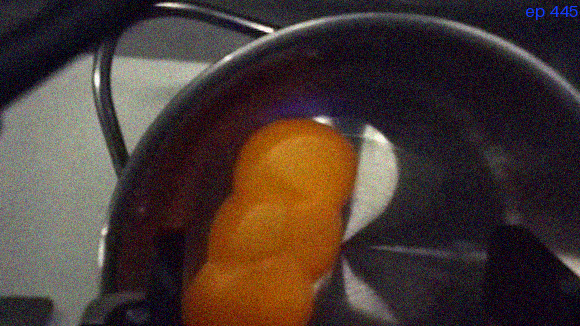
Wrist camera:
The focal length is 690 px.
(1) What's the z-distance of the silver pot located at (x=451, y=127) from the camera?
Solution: approximately 198 millimetres
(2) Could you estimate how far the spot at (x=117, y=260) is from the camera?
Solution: approximately 176 millimetres
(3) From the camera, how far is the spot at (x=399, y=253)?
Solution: approximately 208 millimetres
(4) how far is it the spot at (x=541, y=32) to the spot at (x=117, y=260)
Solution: approximately 134 millimetres
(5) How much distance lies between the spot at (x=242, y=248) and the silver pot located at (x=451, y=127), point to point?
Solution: approximately 77 millimetres
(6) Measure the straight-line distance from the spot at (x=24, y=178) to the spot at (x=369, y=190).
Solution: approximately 119 millimetres
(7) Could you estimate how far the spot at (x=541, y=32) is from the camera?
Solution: approximately 204 millimetres
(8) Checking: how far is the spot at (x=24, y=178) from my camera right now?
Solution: approximately 234 millimetres
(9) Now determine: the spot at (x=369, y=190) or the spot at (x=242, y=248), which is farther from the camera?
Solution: the spot at (x=369, y=190)
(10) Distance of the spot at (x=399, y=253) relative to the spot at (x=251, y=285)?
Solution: approximately 70 millimetres
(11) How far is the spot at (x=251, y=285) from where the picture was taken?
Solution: approximately 151 millimetres
